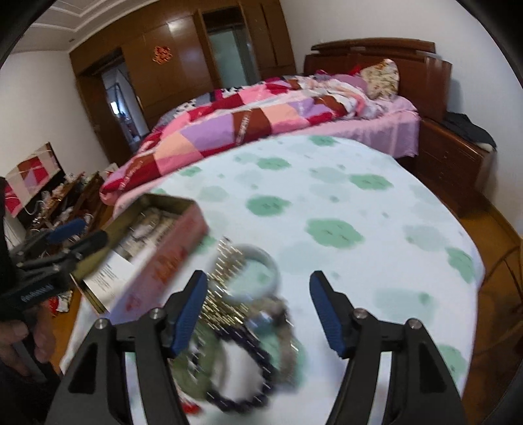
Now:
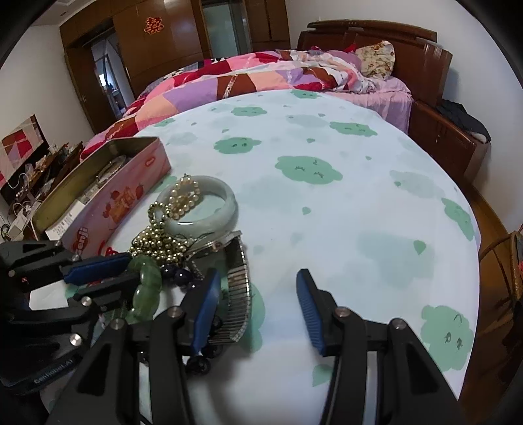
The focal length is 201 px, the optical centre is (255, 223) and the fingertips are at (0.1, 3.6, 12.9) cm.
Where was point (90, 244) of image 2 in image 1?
[142, 304]
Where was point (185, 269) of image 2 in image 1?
[240, 330]
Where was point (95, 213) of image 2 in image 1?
[145, 277]
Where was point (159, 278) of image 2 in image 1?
[215, 338]
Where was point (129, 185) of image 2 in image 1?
[173, 250]
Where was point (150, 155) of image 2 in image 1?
[189, 219]
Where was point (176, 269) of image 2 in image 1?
[232, 331]
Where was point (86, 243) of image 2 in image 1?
[139, 304]
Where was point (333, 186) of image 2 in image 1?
[357, 250]
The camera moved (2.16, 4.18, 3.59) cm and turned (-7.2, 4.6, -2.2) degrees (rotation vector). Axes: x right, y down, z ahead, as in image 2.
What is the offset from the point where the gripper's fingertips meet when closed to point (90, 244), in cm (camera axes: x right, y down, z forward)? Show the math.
Same point in image 1: (142, 304)
Lens distortion: too large to triangulate
Estimated depth: about 15.4 cm
Right of the camera: about -17.1 cm
Down from the camera: about 2.2 cm
Offset = (right, down, depth) - fingertips = (-17.1, 2.2, 15.4) - (0.1, 3.6, 12.9) = (-17.2, -1.4, 2.5) cm
Between the fingers? no
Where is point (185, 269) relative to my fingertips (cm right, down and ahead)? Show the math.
Same point in image 1: (240, 330)
Lens distortion: too large to triangulate
Estimated depth: about 13.3 cm
Right of the camera: about -4.9 cm
Down from the camera: about 3.3 cm
Offset = (right, down, depth) - fingertips = (-4.9, 3.3, 13.3) - (0.1, 3.6, 12.9) = (-5.0, -0.3, 0.4) cm
Between the fingers? no
